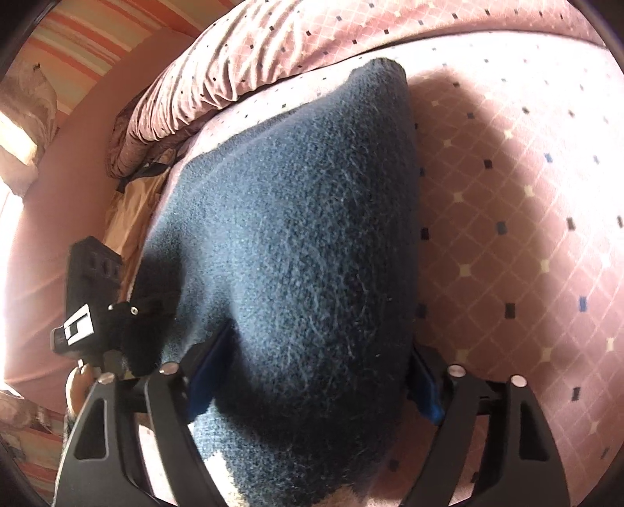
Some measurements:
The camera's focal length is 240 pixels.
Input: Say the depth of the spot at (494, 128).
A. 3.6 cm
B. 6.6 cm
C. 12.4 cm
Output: C
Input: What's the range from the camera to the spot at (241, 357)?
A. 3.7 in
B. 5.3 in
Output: A
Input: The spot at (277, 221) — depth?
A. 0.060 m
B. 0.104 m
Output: B
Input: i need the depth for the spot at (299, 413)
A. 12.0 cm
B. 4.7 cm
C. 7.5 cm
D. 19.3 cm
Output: C
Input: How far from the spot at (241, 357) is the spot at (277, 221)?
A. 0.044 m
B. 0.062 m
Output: B
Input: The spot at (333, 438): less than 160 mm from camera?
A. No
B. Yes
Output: B
